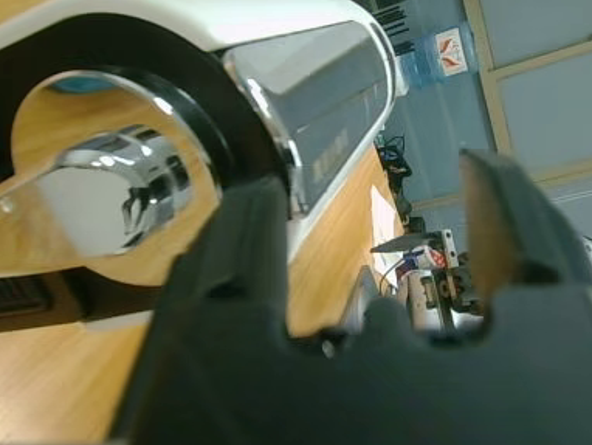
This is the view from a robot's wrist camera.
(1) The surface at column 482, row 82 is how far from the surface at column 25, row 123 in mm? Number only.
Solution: 2409
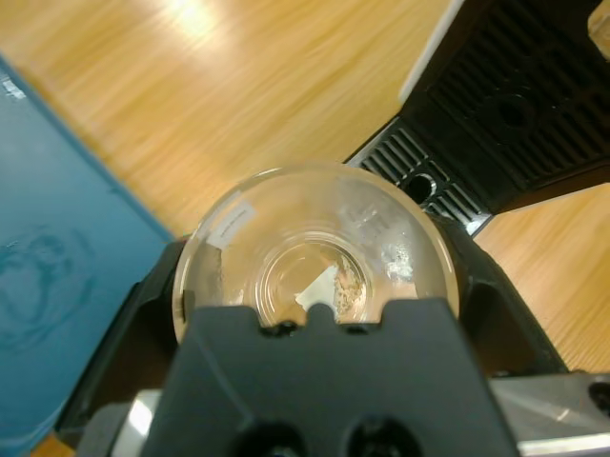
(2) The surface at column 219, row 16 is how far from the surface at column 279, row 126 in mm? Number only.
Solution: 92
